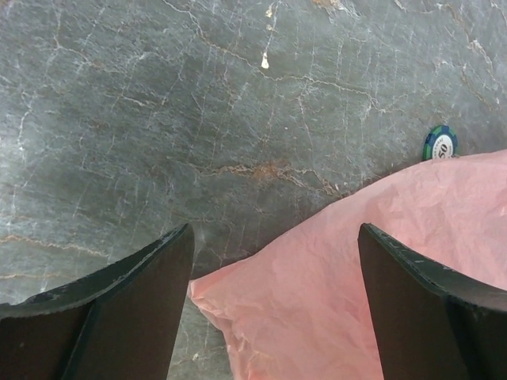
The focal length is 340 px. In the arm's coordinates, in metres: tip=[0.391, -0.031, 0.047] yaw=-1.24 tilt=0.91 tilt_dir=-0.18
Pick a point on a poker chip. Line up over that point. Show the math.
Poker chip: at (441, 142)
Going straight down, the gripper lands at: (239, 219)
Offset right in the image ≈ 0.166 m
Offset up in the image ≈ 0.041 m
Image right, in the arm's axes = (cos(yaw), sin(yaw)) = (cos(-1.24), sin(-1.24)) = (0.325, -0.946)
Image up, in the arm's axes = (-sin(yaw), cos(yaw)) = (0.946, 0.325)
Move = offset right × image right + offset up × image up = 0.166 × (0.325, -0.946) + 0.041 × (0.946, 0.325) = (0.093, -0.144) m
Goal = tip + move = (0.391, -0.031) + (0.093, -0.144) = (0.484, -0.175) m
Distance to move = √(0.093² + (-0.144)²) = 0.171 m
Lined up before the move (within 0.02 m)? 0.171 ≥ 0.02, so no
